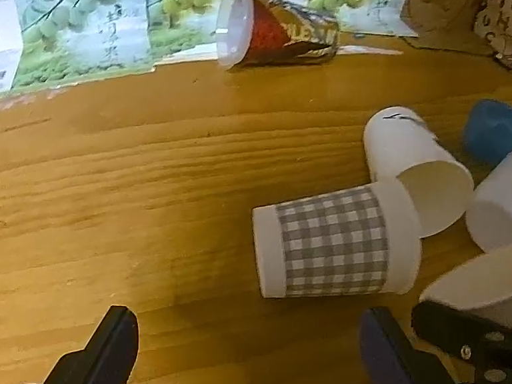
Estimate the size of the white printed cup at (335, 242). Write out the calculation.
Physical size ≈ 8.6 cm
Endpoints: (255, 250), (419, 234)
Size in the image = √((419 − 255)² + (250 − 234)²) = 165 px
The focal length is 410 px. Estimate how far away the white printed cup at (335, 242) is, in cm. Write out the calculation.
Depth = focal length × physical size / size in the image = 410 × 8.6 / 165 = 21.4 cm
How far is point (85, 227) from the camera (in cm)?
26.3
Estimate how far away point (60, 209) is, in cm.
27.0
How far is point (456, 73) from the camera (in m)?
0.458
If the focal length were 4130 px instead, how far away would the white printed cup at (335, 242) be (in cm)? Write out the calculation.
Depth = focal length × physical size / size in the image = 4130 × 8.6 / 165 = 215.3 cm
